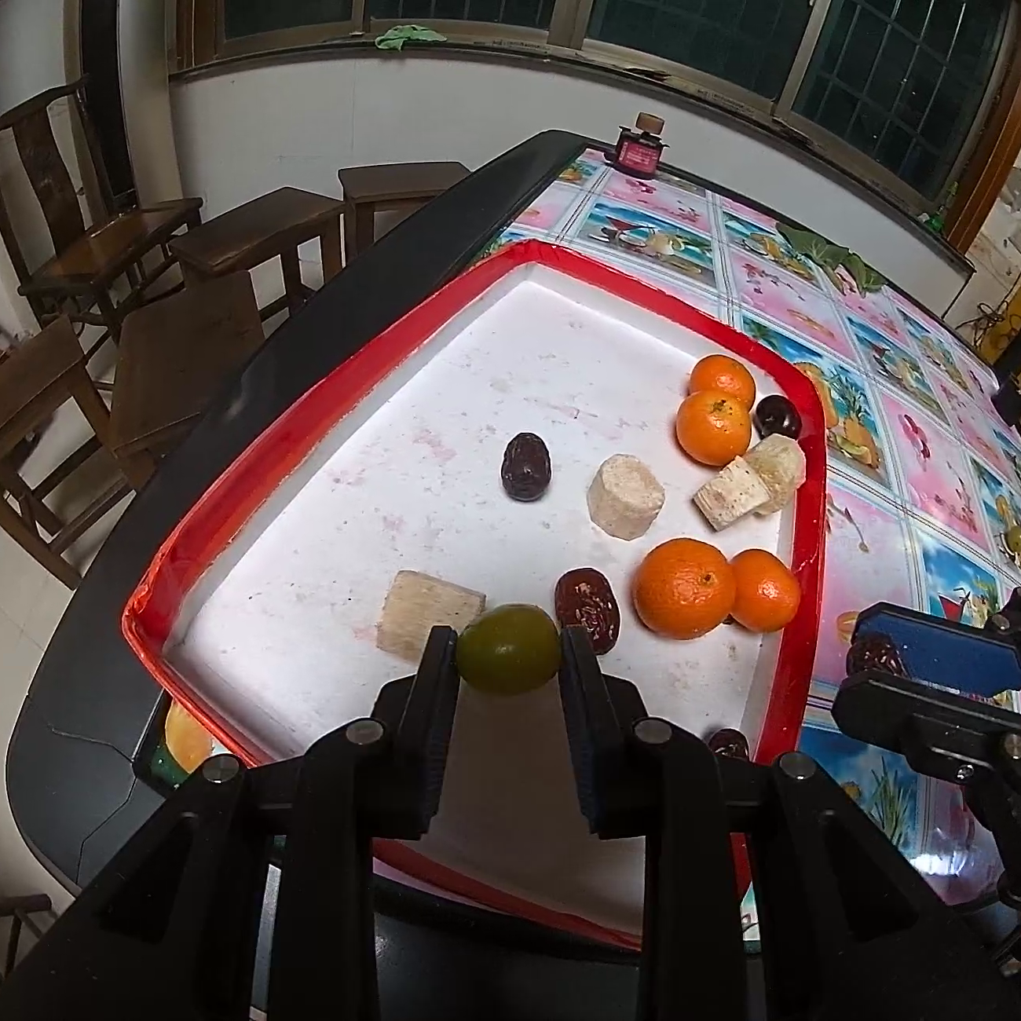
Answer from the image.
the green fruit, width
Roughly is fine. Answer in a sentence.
The green fruit is roughly 1 inch across.
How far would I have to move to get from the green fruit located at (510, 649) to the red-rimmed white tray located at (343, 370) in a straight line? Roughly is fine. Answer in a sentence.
The distance of the green fruit from the red-rimmed white tray is about 5 inches.
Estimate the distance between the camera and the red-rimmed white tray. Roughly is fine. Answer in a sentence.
The distance between the lens and the red-rimmed white tray is 7 inches.
